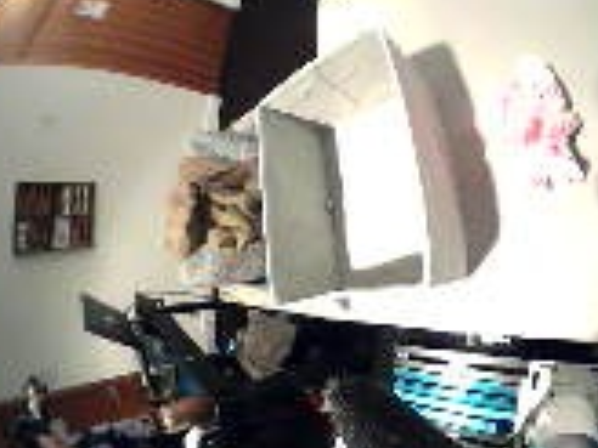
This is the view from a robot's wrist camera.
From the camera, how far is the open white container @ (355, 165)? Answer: About 49.0cm from the camera.
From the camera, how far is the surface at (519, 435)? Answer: About 23.5cm from the camera.
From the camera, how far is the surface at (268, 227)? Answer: About 40.3cm from the camera.
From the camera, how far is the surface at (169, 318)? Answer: About 117.8cm from the camera.
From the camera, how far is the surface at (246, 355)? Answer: About 136.4cm from the camera.
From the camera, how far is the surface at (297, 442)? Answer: About 90.0cm from the camera.
